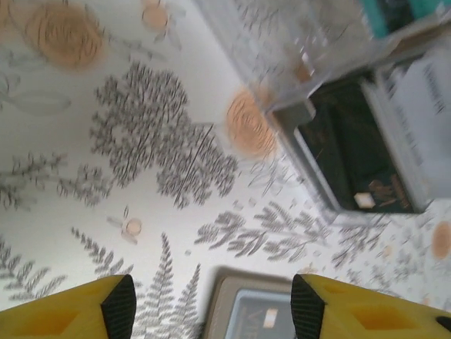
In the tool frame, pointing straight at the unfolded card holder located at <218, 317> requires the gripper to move down.
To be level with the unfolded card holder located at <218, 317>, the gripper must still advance 0.048 m.
